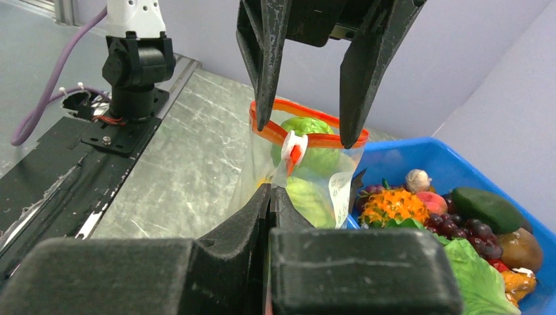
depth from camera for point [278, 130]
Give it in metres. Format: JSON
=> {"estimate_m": 0.170}
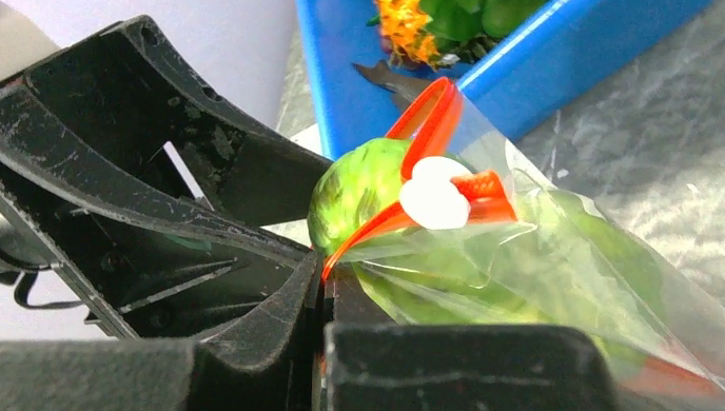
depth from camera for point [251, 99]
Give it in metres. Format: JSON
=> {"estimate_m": 0.765}
